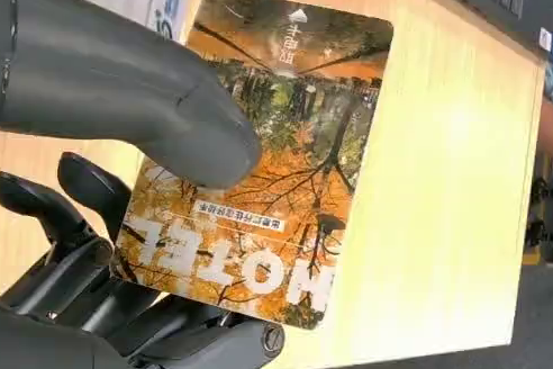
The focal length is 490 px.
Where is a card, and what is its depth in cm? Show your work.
Position in the image: (238, 246)
Edge pixels: (214, 304), (296, 3)
Size in pixels = sqrt((296 - 214)^2 + (304 - 3)^2) = 312 px
Actual size ≈ 8.1 cm
Distance = focal length * actual size / size in pixels = 490 * 8.1 / 312 = 12.7 cm
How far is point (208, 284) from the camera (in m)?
0.122
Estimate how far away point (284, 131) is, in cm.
12.2
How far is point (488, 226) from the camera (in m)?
0.464
